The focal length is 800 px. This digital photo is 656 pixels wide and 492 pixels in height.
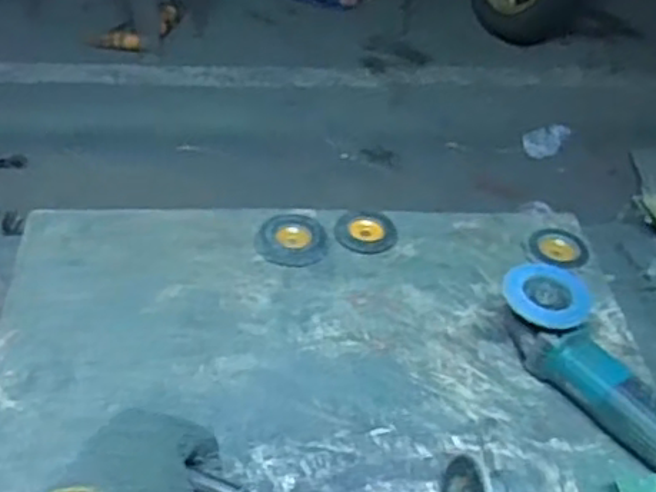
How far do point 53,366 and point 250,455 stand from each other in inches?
9.90

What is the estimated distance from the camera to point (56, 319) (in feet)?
3.057

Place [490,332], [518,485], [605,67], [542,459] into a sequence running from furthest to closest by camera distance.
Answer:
[605,67]
[490,332]
[542,459]
[518,485]

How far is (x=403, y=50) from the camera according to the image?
236.9 cm

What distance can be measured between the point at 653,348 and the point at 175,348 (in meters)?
0.987

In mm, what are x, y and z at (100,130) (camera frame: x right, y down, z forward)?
(-580, -290, 2046)

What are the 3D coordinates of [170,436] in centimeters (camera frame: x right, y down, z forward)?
(-11.0, 13.4, 54.6)

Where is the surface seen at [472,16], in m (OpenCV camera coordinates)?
(0.417, -0.663, 2.480)

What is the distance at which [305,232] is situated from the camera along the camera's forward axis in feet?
3.504

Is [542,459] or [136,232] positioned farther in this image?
[136,232]

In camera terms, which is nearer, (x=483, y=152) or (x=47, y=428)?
(x=47, y=428)

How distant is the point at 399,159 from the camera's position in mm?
2066

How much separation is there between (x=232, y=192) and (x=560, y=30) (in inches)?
43.13

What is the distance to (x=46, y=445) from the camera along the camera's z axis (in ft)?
2.610

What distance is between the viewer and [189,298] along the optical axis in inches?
38.49

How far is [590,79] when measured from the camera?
2340mm

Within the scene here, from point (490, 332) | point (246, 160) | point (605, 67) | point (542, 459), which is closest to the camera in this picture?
point (542, 459)

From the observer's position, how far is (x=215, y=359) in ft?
2.982

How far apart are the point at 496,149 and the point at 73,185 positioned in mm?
1076

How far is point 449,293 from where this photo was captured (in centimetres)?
102.7

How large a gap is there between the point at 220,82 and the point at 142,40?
0.788 ft

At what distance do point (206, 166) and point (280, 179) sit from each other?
0.190 metres

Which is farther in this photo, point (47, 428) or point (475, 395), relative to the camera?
point (475, 395)
